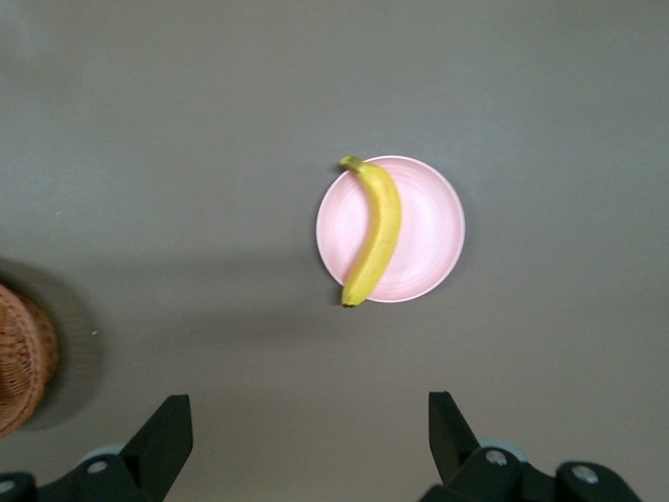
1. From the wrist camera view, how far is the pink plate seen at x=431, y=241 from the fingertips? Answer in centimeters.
42.8
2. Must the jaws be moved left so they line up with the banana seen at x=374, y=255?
no
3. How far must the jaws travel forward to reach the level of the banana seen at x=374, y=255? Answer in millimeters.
357
